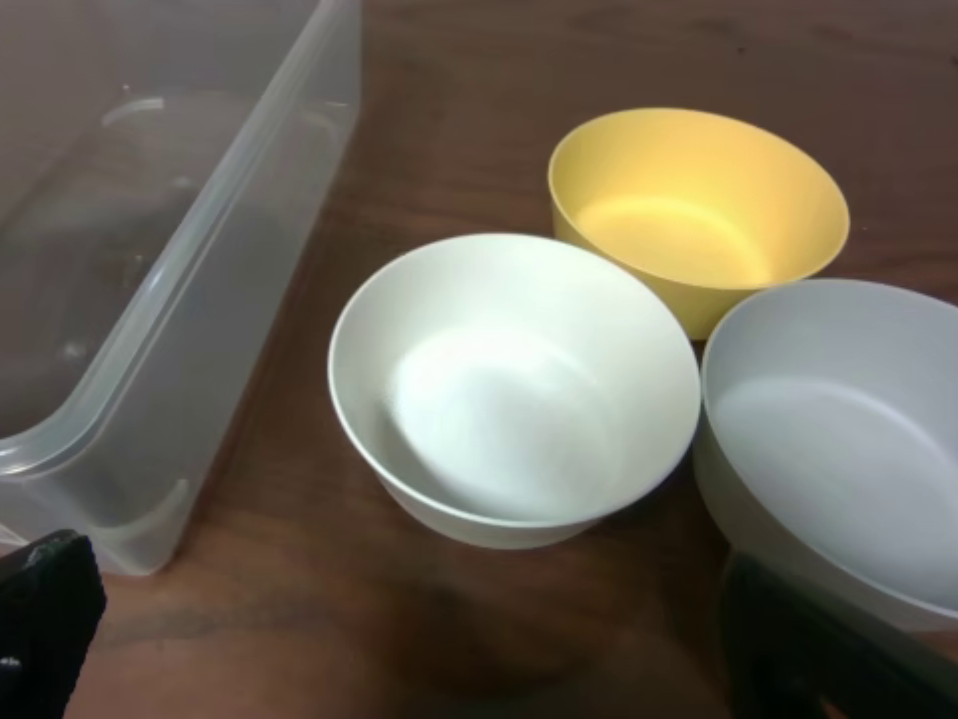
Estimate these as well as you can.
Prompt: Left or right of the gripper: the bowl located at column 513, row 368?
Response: right

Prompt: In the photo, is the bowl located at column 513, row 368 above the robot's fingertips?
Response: yes

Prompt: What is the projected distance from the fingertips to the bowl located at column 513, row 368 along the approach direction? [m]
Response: 0.164m

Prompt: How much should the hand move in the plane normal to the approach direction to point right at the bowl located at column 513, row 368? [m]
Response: right 0.045m; down 0.041m

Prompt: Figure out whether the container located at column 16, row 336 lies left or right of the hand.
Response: left

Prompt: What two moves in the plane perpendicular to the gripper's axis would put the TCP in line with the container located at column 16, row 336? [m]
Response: left 0.170m; down 0.038m

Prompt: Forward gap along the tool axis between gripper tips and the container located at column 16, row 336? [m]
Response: 0.189m

